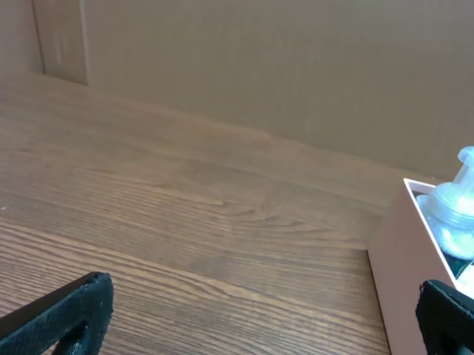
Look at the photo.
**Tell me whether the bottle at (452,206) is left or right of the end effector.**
right

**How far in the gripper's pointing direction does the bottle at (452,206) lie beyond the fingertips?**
15.3 cm

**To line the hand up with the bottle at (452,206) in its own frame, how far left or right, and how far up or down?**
right 15.4 cm / down 6.2 cm

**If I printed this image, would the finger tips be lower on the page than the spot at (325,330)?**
no

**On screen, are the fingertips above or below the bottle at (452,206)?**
below

